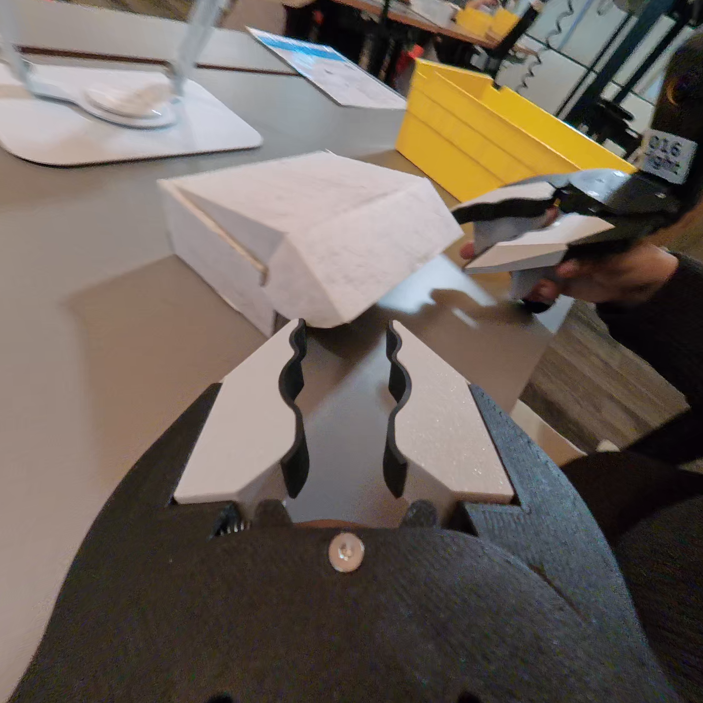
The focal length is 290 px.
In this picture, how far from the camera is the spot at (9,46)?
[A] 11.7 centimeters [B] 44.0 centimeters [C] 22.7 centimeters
[C] 22.7 centimeters
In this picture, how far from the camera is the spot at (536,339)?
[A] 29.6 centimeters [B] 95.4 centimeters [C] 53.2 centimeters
[A] 29.6 centimeters
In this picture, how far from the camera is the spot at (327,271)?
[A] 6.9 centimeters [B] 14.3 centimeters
[B] 14.3 centimeters
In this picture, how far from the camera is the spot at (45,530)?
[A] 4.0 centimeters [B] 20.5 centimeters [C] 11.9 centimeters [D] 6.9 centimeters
[C] 11.9 centimeters
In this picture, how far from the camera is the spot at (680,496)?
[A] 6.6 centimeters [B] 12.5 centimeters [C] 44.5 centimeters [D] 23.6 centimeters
[D] 23.6 centimeters
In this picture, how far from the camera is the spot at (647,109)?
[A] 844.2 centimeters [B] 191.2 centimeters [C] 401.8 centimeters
[C] 401.8 centimeters
